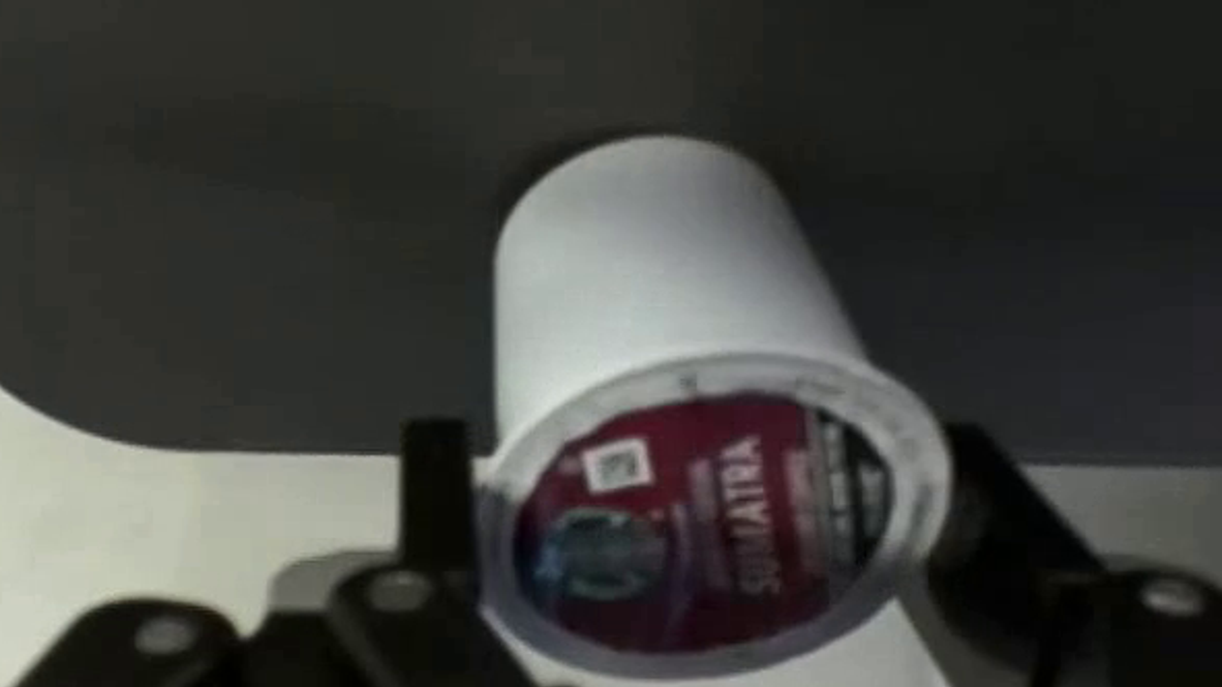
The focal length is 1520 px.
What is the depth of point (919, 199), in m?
0.18
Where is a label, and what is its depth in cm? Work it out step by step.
Location: (706, 514)
Edge pixels: (512, 534), (888, 518)
Apparent span = √((888 − 512)² + (534 − 518)²) = 376 px
Real span ≈ 3.9 cm
Distance = focal length × real span ÷ apparent span = 1520 × 3.9 ÷ 376 = 15.8 cm
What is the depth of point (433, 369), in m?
0.21
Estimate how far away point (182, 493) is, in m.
0.36
